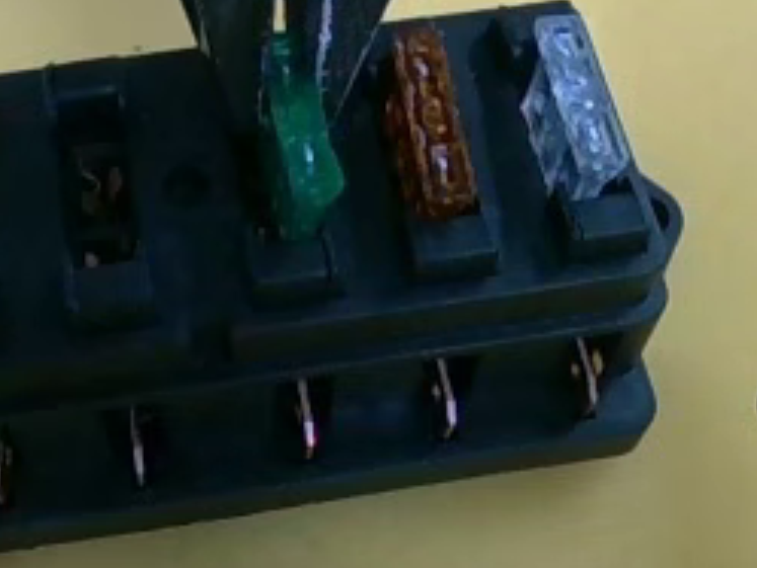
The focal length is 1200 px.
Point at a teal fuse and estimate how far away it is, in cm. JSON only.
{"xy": [296, 156], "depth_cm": 10.8}
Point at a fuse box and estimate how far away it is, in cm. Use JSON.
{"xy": [190, 296], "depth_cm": 11.3}
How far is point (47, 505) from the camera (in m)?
0.122
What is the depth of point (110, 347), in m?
0.111
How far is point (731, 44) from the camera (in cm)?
16.2
